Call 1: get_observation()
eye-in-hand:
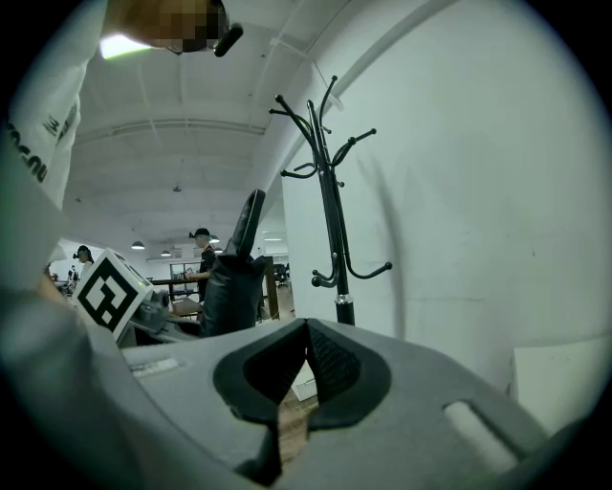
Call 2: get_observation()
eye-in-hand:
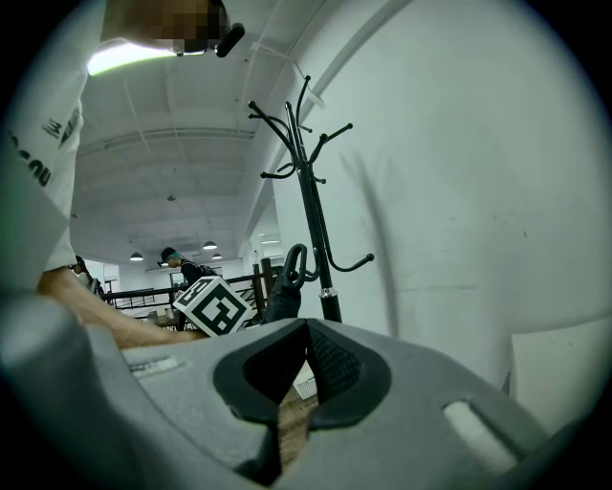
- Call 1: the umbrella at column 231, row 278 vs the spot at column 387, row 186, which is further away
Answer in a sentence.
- Of the umbrella at column 231, row 278 and the spot at column 387, row 186, the one with the larger depth is the spot at column 387, row 186.
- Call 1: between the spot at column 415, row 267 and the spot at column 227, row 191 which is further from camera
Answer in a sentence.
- From the camera's viewpoint, the farther of the spot at column 415, row 267 and the spot at column 227, row 191 is the spot at column 227, row 191.
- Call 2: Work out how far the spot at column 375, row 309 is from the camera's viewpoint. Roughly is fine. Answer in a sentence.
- Looking through the camera, the spot at column 375, row 309 is about 60 centimetres away.
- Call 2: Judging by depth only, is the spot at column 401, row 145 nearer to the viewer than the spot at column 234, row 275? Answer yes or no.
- Yes
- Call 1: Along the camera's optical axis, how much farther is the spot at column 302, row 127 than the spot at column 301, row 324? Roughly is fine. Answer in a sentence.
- The front-to-back separation from the spot at column 301, row 324 back to the spot at column 302, row 127 is 27 centimetres.
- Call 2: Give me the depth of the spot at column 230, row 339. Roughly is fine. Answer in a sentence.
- By my estimate, the spot at column 230, row 339 is 6 centimetres from the camera.
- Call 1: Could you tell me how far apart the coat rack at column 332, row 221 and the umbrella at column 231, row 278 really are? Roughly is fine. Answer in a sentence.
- From the coat rack at column 332, row 221 to the umbrella at column 231, row 278 it is 32 centimetres.
